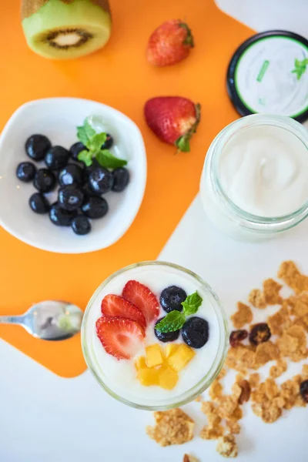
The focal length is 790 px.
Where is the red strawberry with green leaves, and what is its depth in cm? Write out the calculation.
Location: (173, 119)
Edge pixels: (148, 100), (192, 135)
Apparent size = √((192 − 148)² + (135 − 100)²) = 56 px
True size ≈ 3.6 cm
Depth = focal length × true size / apparent size = 790 × 3.6 / 56 = 50.8 cm
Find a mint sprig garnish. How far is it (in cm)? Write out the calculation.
Location: (96, 148)
Edge pixels: (77, 127), (114, 168)
Apparent size = √((114 − 77)² + (168 − 127)²) = 55 px
True size ≈ 3.5 cm
Depth = focal length × true size / apparent size = 790 × 3.5 / 55 = 50.3 cm
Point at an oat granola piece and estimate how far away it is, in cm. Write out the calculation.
Location: (172, 427)
Edge pixels: (146, 430), (194, 425)
Apparent size = √((194 − 146)² + (430 − 425)²) = 48 px
True size ≈ 3.1 cm
Depth = focal length × true size / apparent size = 790 × 3.1 / 48 = 51.0 cm
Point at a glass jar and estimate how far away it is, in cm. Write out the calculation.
Location: (123, 373)
Edge pixels: (114, 396), (195, 275)
Apparent size = √((195 − 114)² + (396 − 275)²) = 146 px
True size ≈ 8.5 cm
Depth = focal length × true size / apparent size = 790 × 8.5 / 146 = 46.0 cm
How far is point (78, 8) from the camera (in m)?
0.47
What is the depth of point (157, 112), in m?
0.51
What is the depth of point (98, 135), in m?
0.49
